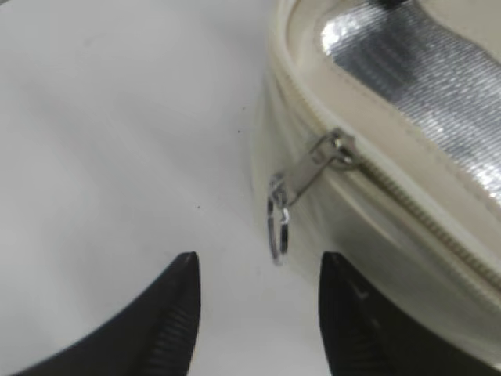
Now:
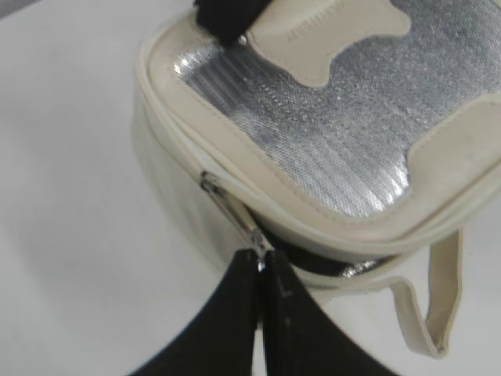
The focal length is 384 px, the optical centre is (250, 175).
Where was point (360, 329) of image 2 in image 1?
out of view
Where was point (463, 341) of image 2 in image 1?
out of view
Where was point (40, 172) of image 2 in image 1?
[84, 181]
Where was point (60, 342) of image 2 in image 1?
out of view
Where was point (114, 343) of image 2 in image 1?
out of view
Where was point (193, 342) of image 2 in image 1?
on the gripper
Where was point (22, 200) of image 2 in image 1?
[66, 217]
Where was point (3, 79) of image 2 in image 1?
[23, 64]
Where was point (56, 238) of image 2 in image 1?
[116, 267]
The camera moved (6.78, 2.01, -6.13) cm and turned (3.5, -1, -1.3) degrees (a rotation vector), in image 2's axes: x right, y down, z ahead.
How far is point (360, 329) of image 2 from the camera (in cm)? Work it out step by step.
In image 1: out of view, so can't triangulate
Estimated depth ≈ 25.1 cm
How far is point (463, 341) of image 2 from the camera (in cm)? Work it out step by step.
In image 1: out of view, so can't triangulate
Estimated depth ≈ 24.6 cm
